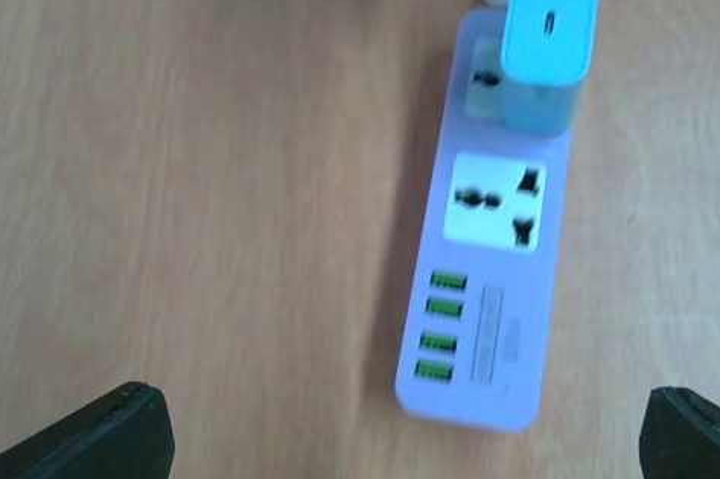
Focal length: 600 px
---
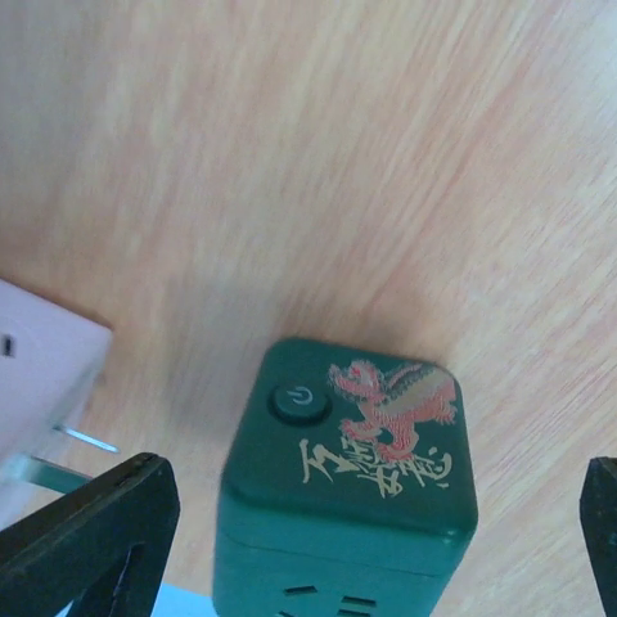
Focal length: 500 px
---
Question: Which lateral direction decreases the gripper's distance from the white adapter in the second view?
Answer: left

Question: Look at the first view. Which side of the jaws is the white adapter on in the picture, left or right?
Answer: right

